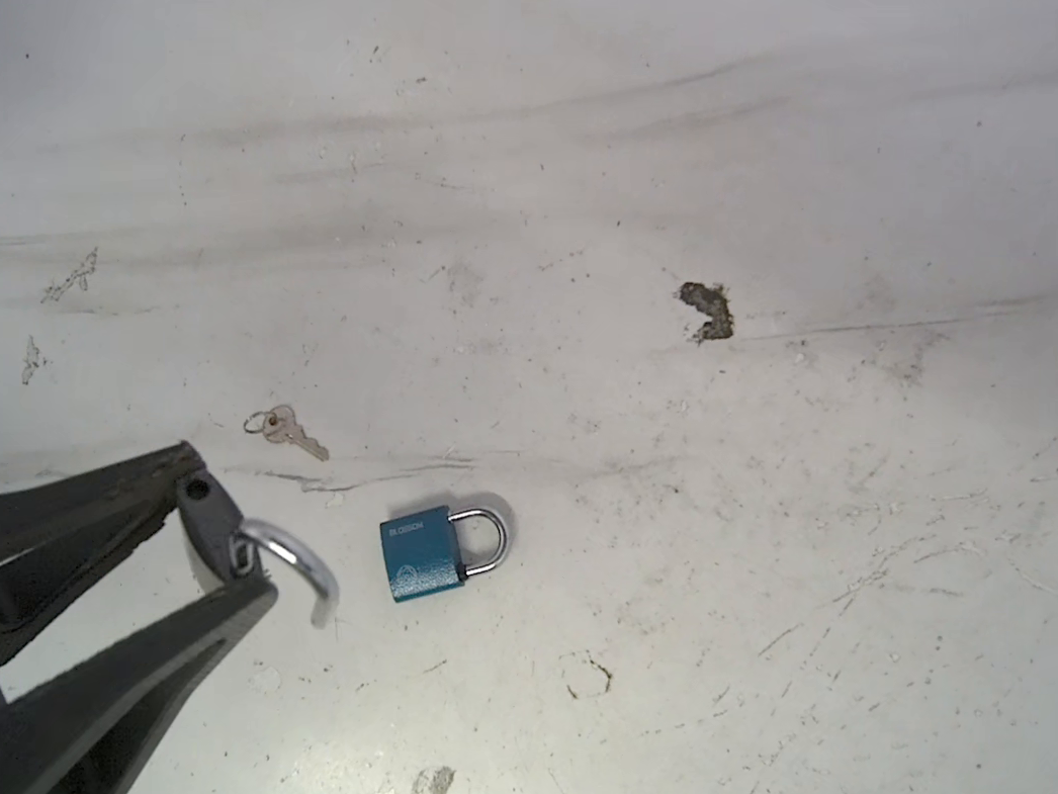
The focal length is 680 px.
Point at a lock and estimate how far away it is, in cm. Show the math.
Pixel: (418, 540)
Edge pixels: (434, 507), (455, 585)
Size in pixels = √((455 − 434)² + (585 − 507)²) = 81 px
True size ≈ 3.6 cm
Distance from the camera = focal length × true size / size in pixels = 680 × 3.6 / 81 = 30.2 cm
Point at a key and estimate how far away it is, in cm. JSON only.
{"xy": [282, 427], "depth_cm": 37.0}
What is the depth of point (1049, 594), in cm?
27.2
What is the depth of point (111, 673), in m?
0.135
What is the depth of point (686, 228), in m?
0.327
